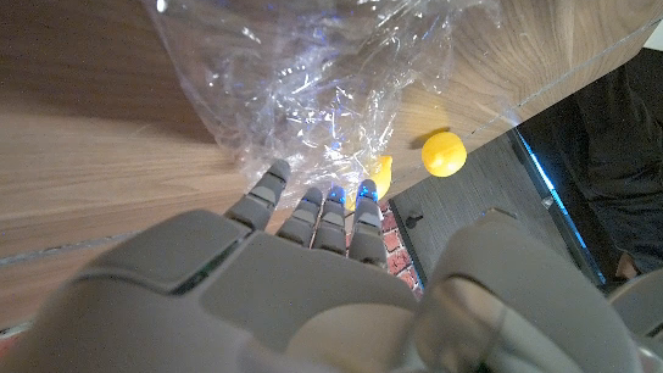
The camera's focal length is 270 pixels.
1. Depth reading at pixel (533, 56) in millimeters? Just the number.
265
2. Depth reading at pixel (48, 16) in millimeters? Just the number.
89
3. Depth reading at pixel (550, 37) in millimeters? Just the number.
238
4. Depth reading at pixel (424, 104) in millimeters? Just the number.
265
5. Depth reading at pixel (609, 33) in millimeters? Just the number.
294
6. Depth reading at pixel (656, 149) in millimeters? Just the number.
860
